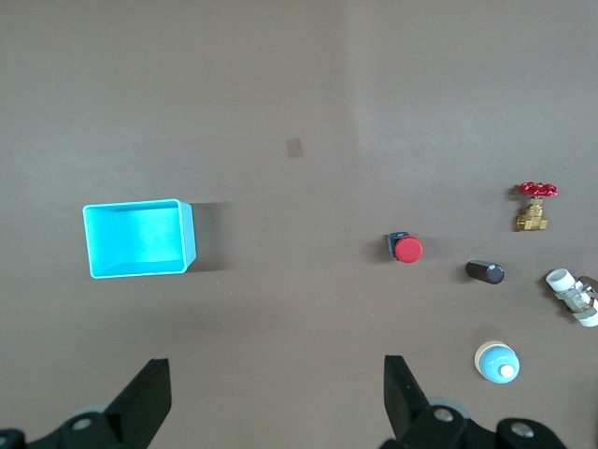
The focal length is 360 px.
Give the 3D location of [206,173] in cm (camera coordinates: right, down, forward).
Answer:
(-15.3, -8.9, 58.2)

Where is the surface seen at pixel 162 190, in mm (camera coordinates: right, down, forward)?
(-227, -62, 586)

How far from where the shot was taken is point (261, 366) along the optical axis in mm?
609

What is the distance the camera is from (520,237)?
579 millimetres

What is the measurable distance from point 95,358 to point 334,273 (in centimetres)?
43.2

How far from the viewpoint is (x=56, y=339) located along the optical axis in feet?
2.009

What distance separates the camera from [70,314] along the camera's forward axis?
0.608 meters

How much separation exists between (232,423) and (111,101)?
1.871 feet

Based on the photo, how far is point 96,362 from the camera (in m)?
0.615

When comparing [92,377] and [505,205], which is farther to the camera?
[92,377]

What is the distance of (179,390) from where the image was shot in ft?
2.023

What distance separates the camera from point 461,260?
58.5cm

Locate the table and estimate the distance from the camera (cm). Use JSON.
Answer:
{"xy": [277, 374], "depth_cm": 61.0}

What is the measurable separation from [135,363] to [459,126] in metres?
0.660

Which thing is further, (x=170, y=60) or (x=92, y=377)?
(x=92, y=377)

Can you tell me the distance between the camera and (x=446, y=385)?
60.5 centimetres

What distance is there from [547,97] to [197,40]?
0.552 m
